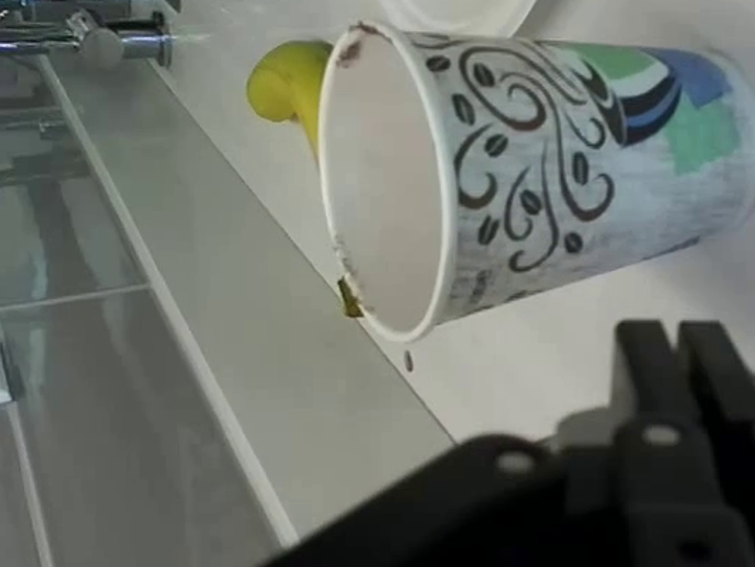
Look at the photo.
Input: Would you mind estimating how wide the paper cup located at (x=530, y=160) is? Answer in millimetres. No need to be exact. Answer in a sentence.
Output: Edge to edge, the paper cup located at (x=530, y=160) spans 67mm.
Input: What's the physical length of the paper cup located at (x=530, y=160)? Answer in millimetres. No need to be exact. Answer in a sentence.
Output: Based on the photo, the length of the paper cup located at (x=530, y=160) is estimated at 126mm.
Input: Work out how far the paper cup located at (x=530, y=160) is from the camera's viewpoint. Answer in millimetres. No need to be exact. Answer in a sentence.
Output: From where the picture was taken, the paper cup located at (x=530, y=160) is about 254mm away.
